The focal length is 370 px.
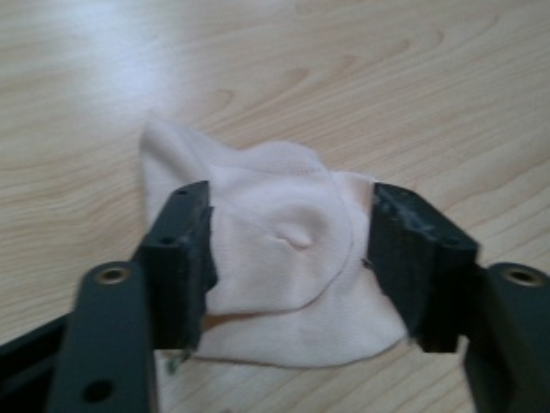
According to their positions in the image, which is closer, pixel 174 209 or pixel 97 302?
pixel 97 302

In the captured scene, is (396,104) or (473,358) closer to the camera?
(473,358)

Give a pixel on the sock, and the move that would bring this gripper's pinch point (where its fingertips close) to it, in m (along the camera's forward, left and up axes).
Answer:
[277, 224], offset (0.028, 0.002, 0.001)

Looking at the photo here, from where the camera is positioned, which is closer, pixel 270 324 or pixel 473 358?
pixel 473 358

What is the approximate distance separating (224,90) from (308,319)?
12.8 centimetres

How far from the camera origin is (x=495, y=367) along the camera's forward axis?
66 millimetres

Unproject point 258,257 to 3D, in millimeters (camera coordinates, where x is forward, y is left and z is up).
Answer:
(128, 6, -17)

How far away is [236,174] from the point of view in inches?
6.00

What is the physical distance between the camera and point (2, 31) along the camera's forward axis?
0.657 ft

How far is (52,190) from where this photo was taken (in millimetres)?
149

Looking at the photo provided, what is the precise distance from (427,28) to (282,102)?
5.64 inches

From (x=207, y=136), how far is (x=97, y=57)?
0.087m

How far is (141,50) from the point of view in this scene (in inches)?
8.21

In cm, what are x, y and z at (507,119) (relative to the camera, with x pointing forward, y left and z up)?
(22.3, -13.5, 5.0)

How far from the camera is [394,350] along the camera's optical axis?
13.5 centimetres

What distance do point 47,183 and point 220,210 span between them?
7.8cm

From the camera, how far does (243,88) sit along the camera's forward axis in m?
0.203

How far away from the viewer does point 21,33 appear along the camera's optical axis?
0.202m
